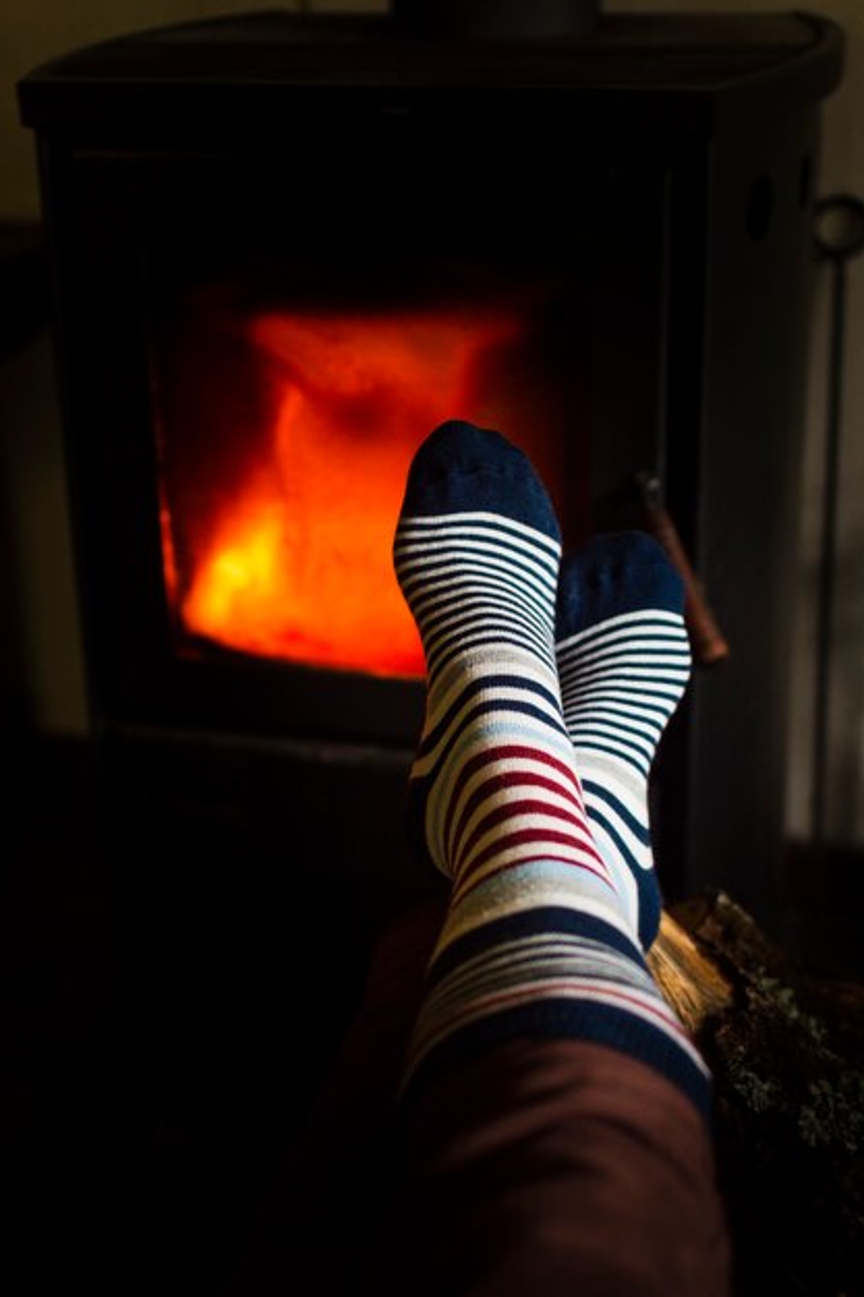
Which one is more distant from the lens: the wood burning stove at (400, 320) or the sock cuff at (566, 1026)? The wood burning stove.
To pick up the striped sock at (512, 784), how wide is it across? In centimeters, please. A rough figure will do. About 7 centimeters.
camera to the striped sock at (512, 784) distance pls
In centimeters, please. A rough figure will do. About 114 centimeters.
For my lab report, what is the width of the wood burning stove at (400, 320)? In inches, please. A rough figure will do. About 22 inches.
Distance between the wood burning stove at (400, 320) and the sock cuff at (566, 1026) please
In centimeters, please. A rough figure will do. About 65 centimeters.
